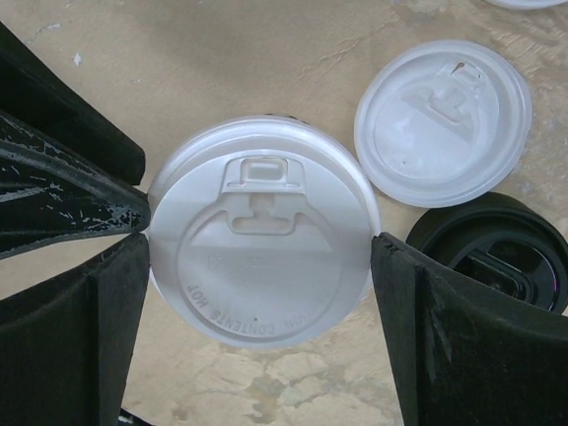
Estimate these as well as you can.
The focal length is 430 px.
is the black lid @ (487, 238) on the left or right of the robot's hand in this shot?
right
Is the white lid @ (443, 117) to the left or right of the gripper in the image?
right
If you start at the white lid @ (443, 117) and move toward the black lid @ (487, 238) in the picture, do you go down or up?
down
